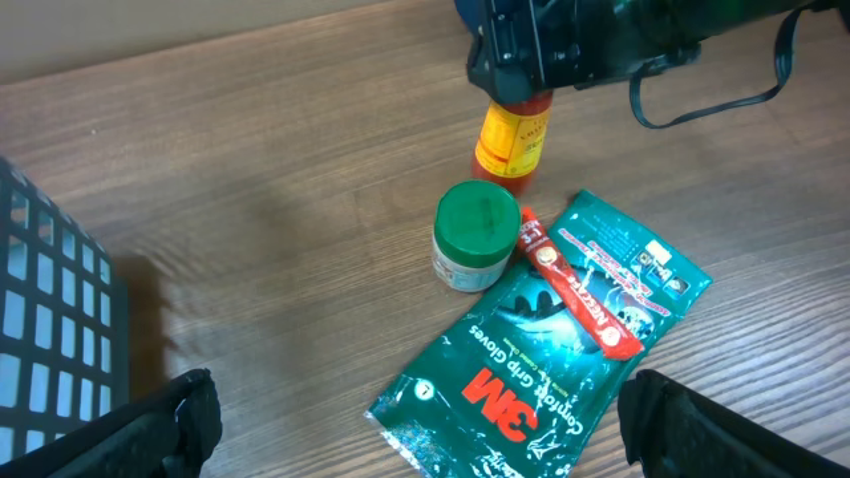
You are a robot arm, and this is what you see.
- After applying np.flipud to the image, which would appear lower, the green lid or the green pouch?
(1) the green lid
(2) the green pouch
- (1) the green lid
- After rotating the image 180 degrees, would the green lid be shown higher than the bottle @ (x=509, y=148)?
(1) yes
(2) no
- (1) yes
